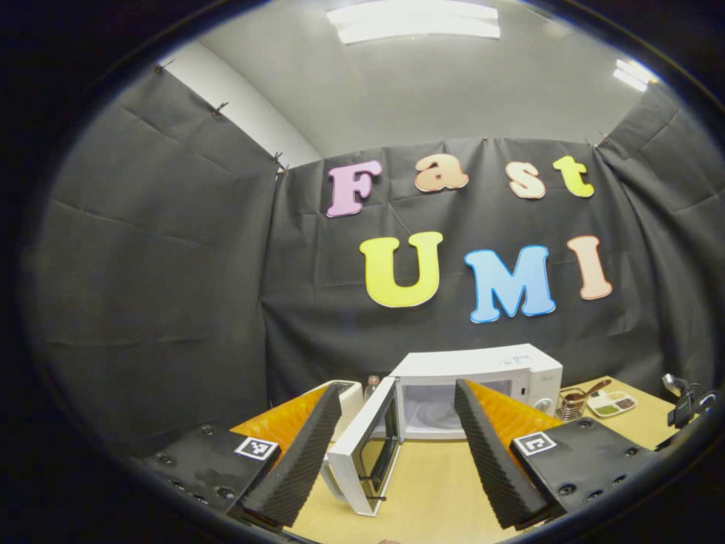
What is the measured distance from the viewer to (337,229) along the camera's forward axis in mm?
1134

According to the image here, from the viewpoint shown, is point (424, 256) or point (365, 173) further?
point (365, 173)

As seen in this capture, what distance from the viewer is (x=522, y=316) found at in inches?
30.46

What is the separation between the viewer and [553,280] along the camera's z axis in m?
0.761

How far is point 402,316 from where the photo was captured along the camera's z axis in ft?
3.052

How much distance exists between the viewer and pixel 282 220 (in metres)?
1.231

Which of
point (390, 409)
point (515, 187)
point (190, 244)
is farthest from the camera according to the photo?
point (515, 187)

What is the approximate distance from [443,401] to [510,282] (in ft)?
1.973

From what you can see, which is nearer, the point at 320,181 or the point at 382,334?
the point at 382,334

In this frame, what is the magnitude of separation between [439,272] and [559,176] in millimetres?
929

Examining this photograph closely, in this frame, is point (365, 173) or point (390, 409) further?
point (365, 173)

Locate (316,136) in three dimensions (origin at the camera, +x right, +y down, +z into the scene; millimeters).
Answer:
(-643, -1949, 2605)

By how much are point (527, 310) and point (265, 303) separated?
1.172m

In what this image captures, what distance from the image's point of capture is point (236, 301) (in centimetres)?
96.0

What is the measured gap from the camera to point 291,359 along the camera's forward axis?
3.394 feet

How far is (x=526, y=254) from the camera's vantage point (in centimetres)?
83.1

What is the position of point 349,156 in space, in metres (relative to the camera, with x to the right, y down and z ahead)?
(-0.101, -0.797, 1.317)

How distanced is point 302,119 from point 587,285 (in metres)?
3.159

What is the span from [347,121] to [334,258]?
230.0cm

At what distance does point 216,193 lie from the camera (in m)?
0.918

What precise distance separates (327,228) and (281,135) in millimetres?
1933

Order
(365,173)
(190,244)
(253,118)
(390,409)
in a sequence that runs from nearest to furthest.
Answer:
(390,409) → (190,244) → (365,173) → (253,118)

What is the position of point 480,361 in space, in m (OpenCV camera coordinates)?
(0.317, 0.281, 0.563)
